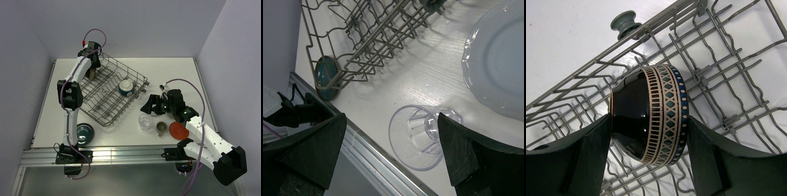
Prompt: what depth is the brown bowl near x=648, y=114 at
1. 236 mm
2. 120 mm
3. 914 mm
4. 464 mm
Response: 2. 120 mm

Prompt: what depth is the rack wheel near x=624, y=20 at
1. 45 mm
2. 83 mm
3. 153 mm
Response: 3. 153 mm

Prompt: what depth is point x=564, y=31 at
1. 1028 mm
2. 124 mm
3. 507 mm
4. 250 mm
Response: 4. 250 mm

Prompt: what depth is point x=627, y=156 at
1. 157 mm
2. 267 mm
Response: 2. 267 mm

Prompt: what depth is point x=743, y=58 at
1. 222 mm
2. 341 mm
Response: 1. 222 mm

